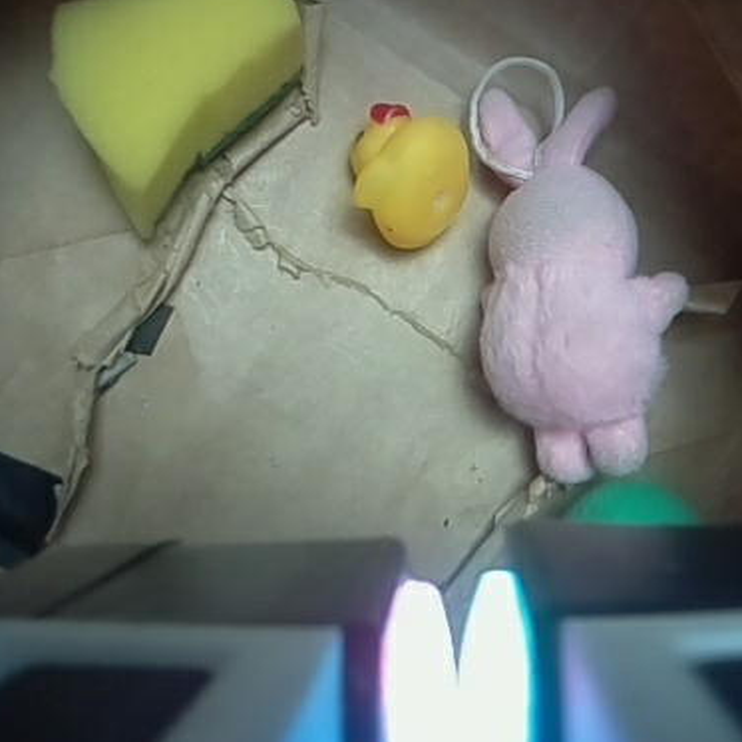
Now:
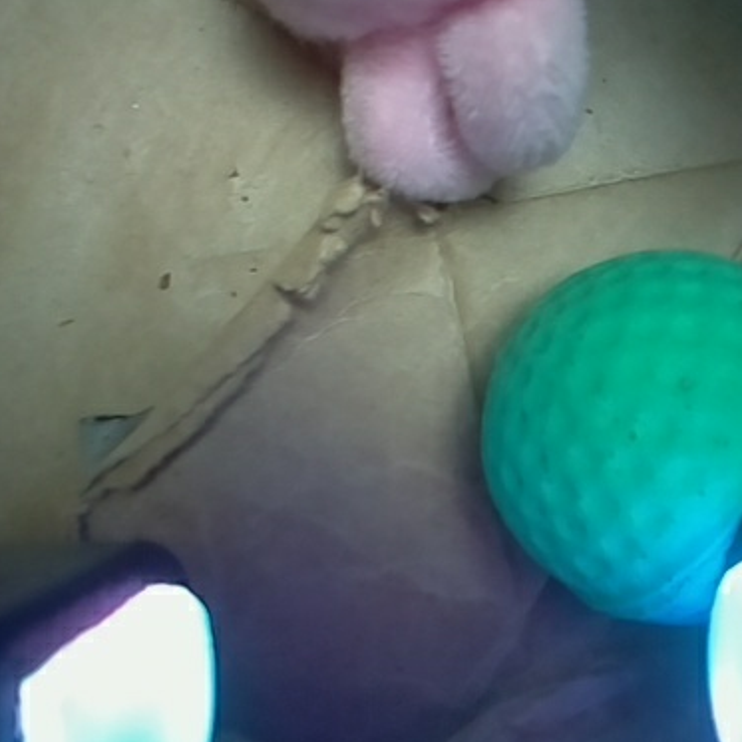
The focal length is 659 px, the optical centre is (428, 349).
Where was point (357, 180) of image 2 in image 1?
[541, 477]
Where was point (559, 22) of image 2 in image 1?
[639, 435]
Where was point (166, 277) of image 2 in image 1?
[446, 520]
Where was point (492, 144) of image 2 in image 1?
[609, 472]
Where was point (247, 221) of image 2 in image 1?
[481, 491]
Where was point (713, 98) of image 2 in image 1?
[698, 407]
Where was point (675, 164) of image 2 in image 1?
[681, 442]
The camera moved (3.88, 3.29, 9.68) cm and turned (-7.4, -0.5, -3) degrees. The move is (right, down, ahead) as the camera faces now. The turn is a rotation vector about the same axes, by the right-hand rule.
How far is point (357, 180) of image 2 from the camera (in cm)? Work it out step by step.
In image 1: (541, 477)
Lens distortion: small
Without the rotation = (541, 477) rotated by (7.4, 0.5, 3) degrees = (540, 396)
Disparity in y = 396 - 180 = 216 px
Pixels from centre = 396 - 349 = 47 px
Depth = (focal length × move down - pixels from centre × move ahead) / disparity = (659 × 3.29 - 47 × 9.68) / 216 = (2168.11 - 454.96) / 216 = 1713.15 / 216 = 7.9 cm
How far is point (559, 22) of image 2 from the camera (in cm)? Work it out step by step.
In image 1: (639, 435)
Lens distortion: small
Without the rotation = (639, 435) rotated by (7.4, 0.5, 3) degrees = (641, 361)
Disparity in y = 361 - 22 = 339 px
Pixels from centre = 361 - 349 = 12 px
Depth = (focal length × move down - pixels from centre × move ahead) / disparity = (659 × 3.29 - 12 × 9.68) / 339 = (2168.11 - 116.16) / 339 = 2051.95 / 339 = 6.1 cm
